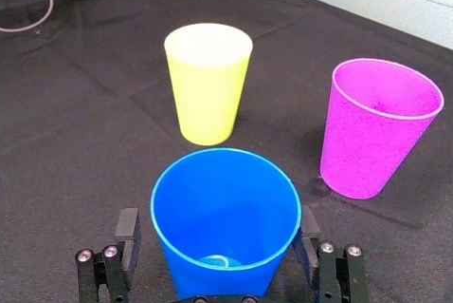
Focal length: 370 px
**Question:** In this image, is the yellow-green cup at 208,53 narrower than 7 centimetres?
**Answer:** Yep.

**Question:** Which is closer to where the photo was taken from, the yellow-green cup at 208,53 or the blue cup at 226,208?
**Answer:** The blue cup.

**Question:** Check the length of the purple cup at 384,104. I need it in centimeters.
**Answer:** 9.3 centimetres.

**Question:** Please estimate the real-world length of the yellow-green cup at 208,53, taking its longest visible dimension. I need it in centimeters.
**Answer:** 9.5 centimetres.

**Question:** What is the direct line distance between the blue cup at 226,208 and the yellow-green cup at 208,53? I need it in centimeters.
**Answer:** 13.1 centimetres.

